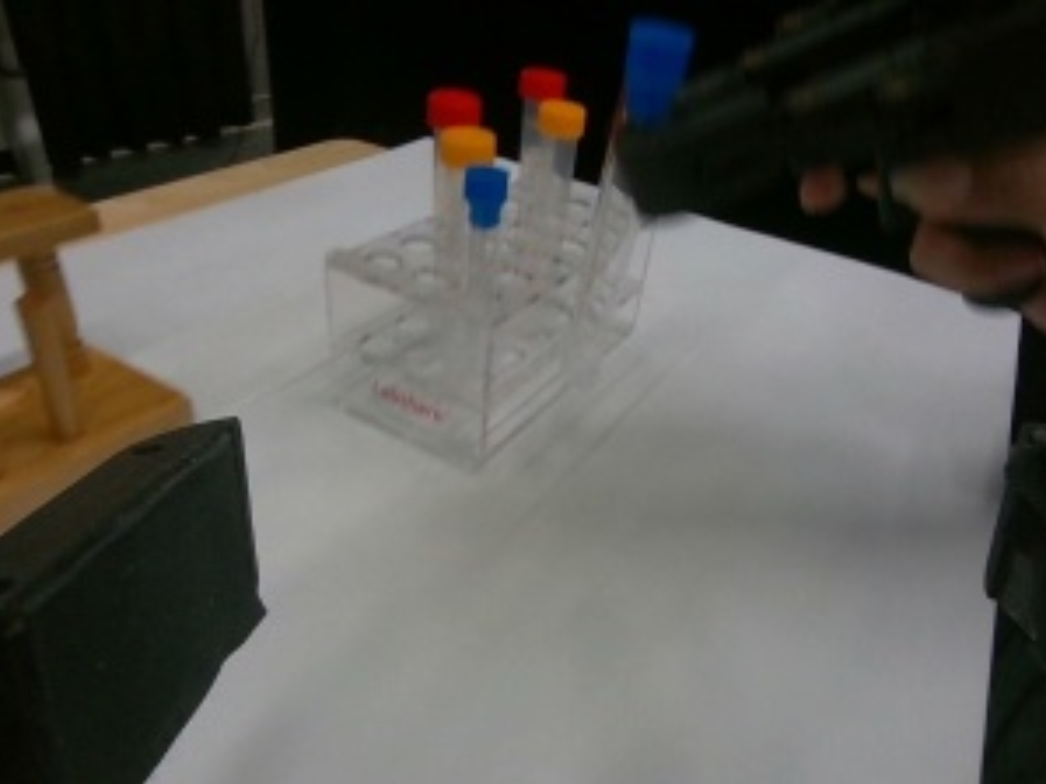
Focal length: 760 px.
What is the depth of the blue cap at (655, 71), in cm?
19.0
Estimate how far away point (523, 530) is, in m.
0.29
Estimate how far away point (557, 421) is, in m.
0.35
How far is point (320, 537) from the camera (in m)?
0.28
